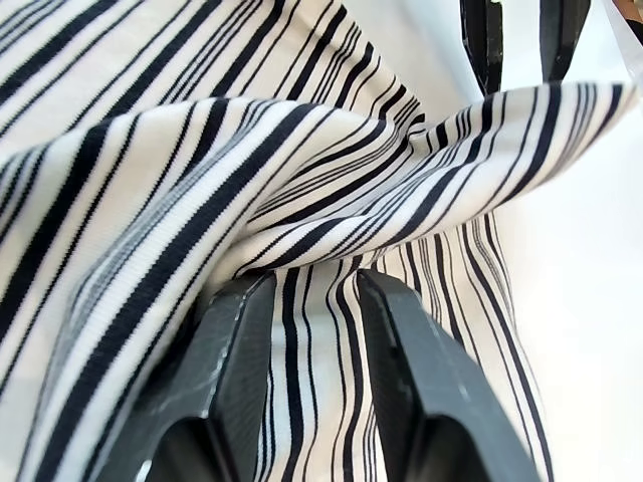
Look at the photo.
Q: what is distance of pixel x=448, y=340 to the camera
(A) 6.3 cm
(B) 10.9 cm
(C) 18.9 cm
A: (A)
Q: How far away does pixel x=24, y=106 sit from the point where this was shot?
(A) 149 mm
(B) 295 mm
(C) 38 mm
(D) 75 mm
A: (D)
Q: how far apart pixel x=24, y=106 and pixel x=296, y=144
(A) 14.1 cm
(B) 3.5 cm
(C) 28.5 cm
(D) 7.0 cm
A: (D)
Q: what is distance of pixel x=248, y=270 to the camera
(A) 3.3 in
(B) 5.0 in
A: (A)
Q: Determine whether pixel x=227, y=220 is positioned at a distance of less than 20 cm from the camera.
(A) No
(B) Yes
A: (B)
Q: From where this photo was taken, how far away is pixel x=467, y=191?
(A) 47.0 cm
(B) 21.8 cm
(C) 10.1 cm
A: (C)
